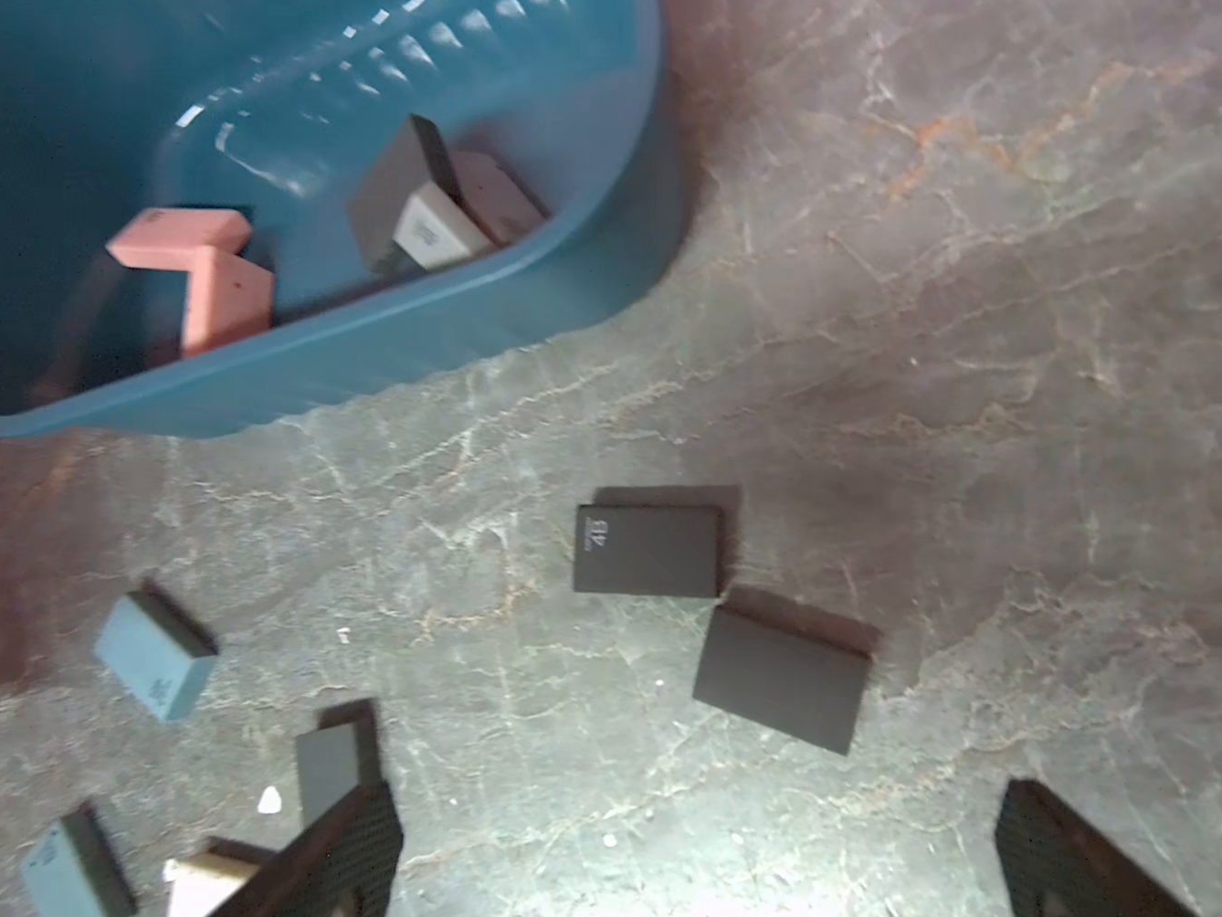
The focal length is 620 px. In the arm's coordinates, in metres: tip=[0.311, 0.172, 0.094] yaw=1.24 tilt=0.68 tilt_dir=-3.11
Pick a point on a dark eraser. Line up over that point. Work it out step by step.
Dark eraser: at (775, 677)
Spot straight below the gripper: (776, 723)
Gap right in the image ≈ 0.001 m
Gap up in the image ≈ 0.011 m
Image right, in the arm's axes = (cos(yaw), sin(yaw)) = (cos(1.24), sin(1.24)) = (0.325, 0.946)
Image up, in the arm's axes = (-sin(yaw), cos(yaw)) = (-0.946, 0.325)
Move = gap right × image right + gap up × image up = 0.001 × (0.325, 0.946) + 0.011 × (-0.946, 0.325) = (-0.010, 0.005) m
New position = tip + move = (0.311, 0.172) + (-0.010, 0.005) = (0.301, 0.177) m
Length of the move = √((-0.010)² + 0.005²) = 0.011 m
Lined up already (within 0.02 m)? 0.011 < 0.02, so yes
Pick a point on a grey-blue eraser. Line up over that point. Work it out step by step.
Grey-blue eraser: at (154, 654)
Spot straight below the gripper: (776, 723)
Gap right in the image ≈ -0.225 m
Gap up in the image ≈ 0.009 m
Image right, in the arm's axes = (cos(yaw), sin(yaw)) = (cos(1.24), sin(1.24)) = (0.325, 0.946)
Image up, in the arm's axes = (-sin(yaw), cos(yaw)) = (-0.946, 0.325)
Move = gap right × image right + gap up × image up = -0.225 × (0.325, 0.946) + 0.009 × (-0.946, 0.325) = (-0.082, -0.210) m
New position = tip + move = (0.311, 0.172) + (-0.082, -0.210) = (0.229, -0.038) m
Length of the move = √((-0.082)² + (-0.210)²) = 0.225 m
Lined up already (within 0.02 m)? 0.225 ≥ 0.02, so no
